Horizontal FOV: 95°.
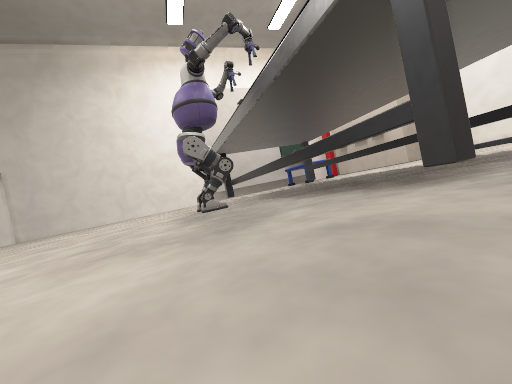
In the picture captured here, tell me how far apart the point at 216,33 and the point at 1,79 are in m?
5.835

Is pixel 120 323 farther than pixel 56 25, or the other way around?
pixel 56 25

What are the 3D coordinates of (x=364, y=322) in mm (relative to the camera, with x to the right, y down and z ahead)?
(66, 80, 142)

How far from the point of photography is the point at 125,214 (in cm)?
526.4

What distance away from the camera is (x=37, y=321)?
0.254 meters

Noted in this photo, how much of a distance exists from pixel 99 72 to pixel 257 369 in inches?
268.47

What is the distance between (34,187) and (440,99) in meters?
6.479

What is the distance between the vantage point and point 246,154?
6103mm

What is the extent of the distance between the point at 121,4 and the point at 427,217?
6057mm

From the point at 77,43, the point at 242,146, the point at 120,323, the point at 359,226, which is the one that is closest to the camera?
the point at 120,323

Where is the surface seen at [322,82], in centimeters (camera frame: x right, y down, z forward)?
(45.8, -75.4, 160.6)

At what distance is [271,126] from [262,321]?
248.1 centimetres

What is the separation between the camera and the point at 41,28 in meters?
4.544

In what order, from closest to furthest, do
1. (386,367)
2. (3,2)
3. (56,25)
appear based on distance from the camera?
(386,367)
(3,2)
(56,25)

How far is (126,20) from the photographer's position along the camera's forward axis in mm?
4765

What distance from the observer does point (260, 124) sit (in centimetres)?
234.2

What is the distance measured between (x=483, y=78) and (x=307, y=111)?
12.104 feet

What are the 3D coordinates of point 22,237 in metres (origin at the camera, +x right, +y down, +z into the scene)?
(-4.638, 0.904, 4.636)

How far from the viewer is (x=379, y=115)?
0.975m

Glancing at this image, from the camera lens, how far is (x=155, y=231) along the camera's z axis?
3.367 feet

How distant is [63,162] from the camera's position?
493.3 cm

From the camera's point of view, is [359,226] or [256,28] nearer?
[359,226]

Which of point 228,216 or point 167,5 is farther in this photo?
point 167,5
